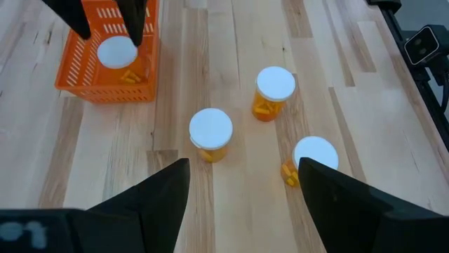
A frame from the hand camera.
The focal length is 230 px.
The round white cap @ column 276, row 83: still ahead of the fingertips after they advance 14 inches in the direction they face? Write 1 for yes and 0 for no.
0

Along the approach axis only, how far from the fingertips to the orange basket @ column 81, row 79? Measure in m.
approximately 0.209 meters

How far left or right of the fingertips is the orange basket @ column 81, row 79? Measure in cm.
left: 20.5 centimeters

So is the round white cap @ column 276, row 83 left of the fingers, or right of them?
right

